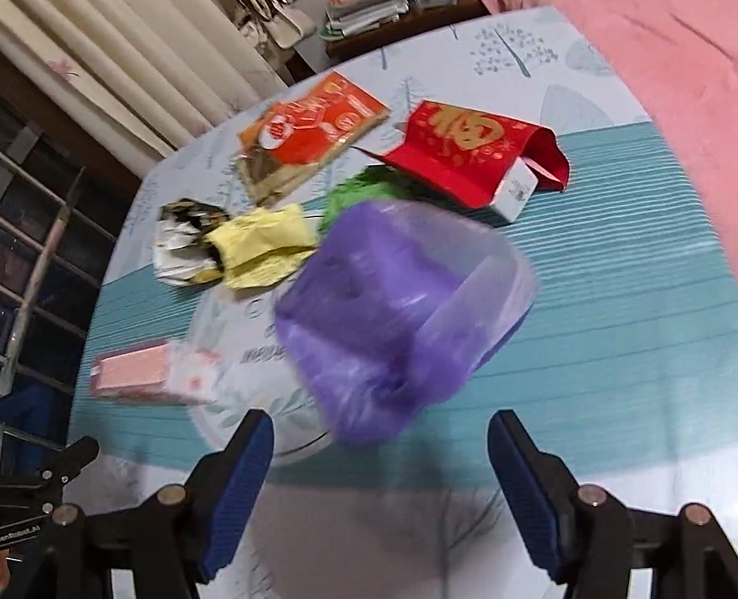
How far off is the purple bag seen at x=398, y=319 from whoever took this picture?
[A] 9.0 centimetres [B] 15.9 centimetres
B
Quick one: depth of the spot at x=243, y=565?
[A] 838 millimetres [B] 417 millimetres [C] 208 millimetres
C
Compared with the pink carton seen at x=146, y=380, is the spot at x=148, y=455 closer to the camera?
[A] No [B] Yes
A
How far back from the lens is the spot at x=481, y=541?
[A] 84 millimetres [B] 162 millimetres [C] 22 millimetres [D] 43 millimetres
B
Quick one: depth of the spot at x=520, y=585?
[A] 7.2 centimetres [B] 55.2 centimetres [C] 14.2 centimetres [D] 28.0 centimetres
C
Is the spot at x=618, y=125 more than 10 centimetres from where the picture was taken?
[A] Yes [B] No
A
